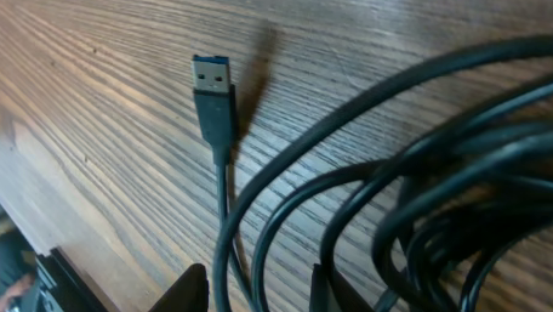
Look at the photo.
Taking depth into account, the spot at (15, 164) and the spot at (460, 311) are 447mm apart.
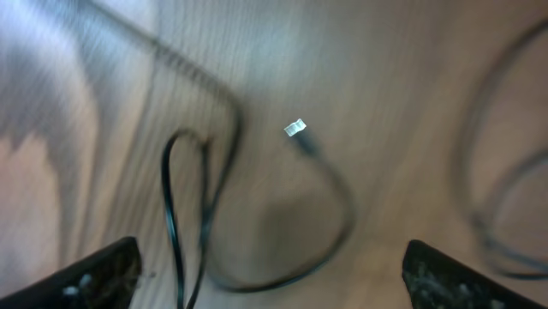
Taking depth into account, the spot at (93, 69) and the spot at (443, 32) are 218mm apart.
